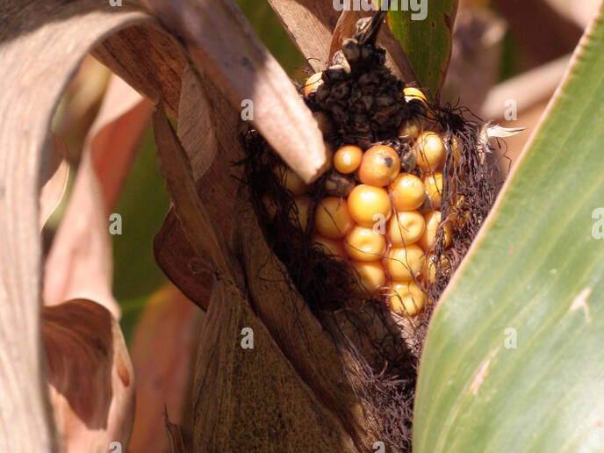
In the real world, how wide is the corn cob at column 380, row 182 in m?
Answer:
about 0.050 meters
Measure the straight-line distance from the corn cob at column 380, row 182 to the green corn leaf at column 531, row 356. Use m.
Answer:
about 0.051 meters
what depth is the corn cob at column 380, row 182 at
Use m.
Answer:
about 0.297 meters
